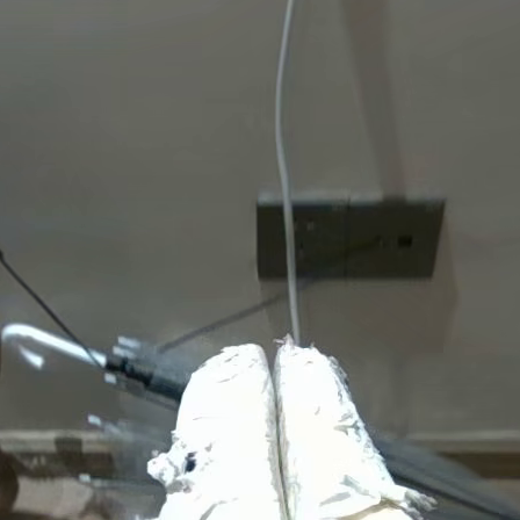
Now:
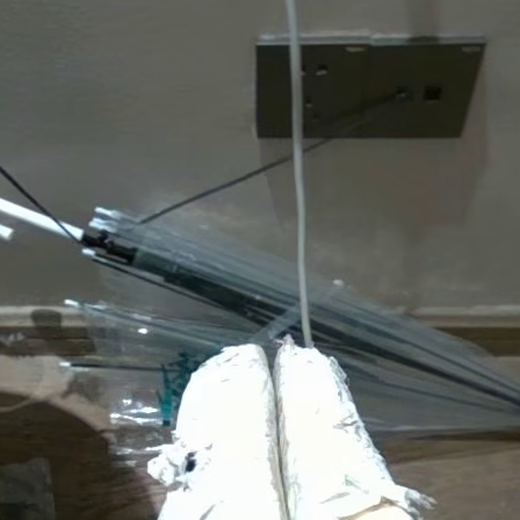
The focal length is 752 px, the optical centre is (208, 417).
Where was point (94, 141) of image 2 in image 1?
[119, 282]
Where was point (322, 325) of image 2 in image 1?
hidden
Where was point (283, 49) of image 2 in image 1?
[278, 206]
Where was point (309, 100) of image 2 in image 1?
[300, 246]
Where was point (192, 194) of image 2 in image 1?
[201, 326]
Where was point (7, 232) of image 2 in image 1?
[39, 361]
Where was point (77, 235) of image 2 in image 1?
[101, 361]
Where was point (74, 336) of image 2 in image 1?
[93, 460]
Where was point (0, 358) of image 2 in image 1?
[23, 480]
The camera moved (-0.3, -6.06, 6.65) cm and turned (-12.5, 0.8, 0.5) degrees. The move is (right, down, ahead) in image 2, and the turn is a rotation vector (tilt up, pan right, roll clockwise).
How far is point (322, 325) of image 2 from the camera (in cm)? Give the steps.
In image 1: hidden, so can't triangulate
Depth ≈ 73.0 cm
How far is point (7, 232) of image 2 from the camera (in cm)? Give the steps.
In image 1: (39, 361)
Lens distortion: small
With the camera's turn undone = (39, 361) rotated by (12.5, -0.8, -0.5) degrees = (19, 192)
Disparity in y = 192 - 232 = -40 px
Pixels from centre = 192 - 417 = -225 px
Depth = (focal length · move down - pixels from centre · move ahead) / disparity = (752 · (-6.06) - (-225) · 6.65) / (-40) = (-4557.12 - (-1496.25)) / (-40) = -3060.87 / (-40) = 76.5 cm
